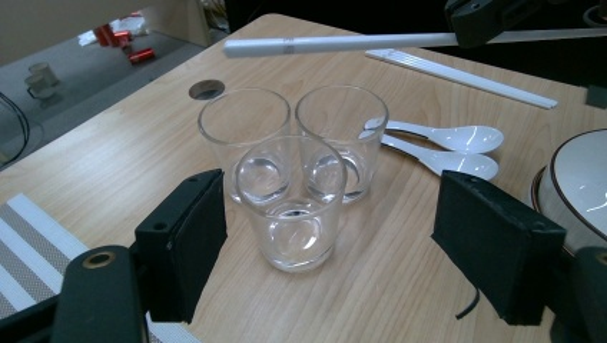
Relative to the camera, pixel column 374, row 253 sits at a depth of 10.0 in.
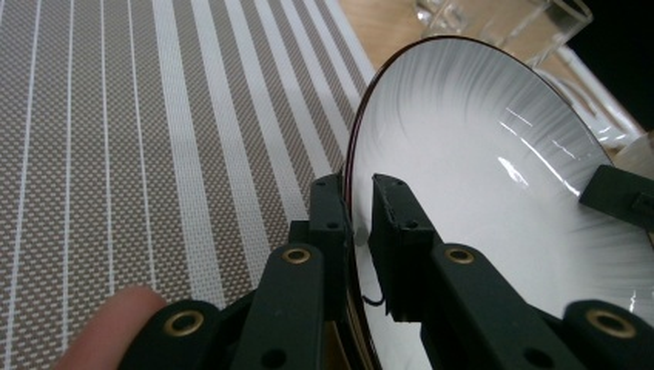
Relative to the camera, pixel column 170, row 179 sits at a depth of 5.6 in.
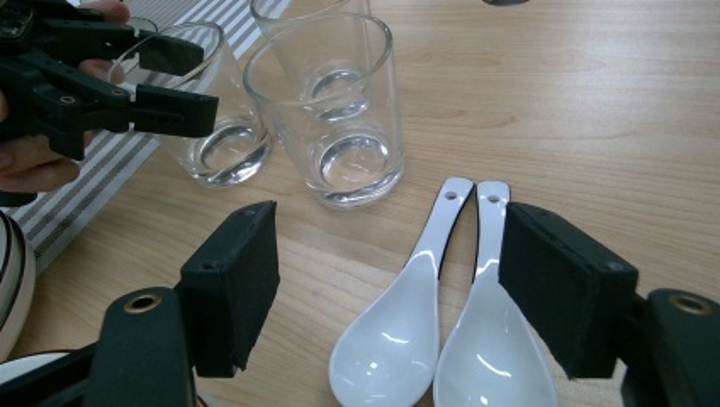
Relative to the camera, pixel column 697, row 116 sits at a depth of 8.1 in.
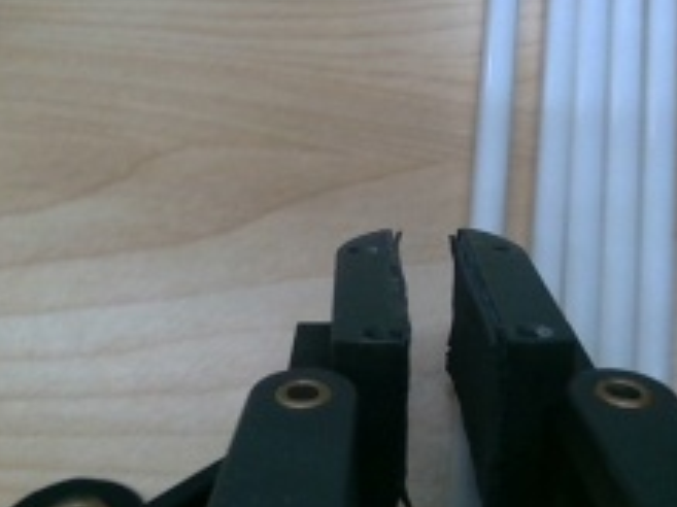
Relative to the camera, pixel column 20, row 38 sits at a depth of 6.7 in.
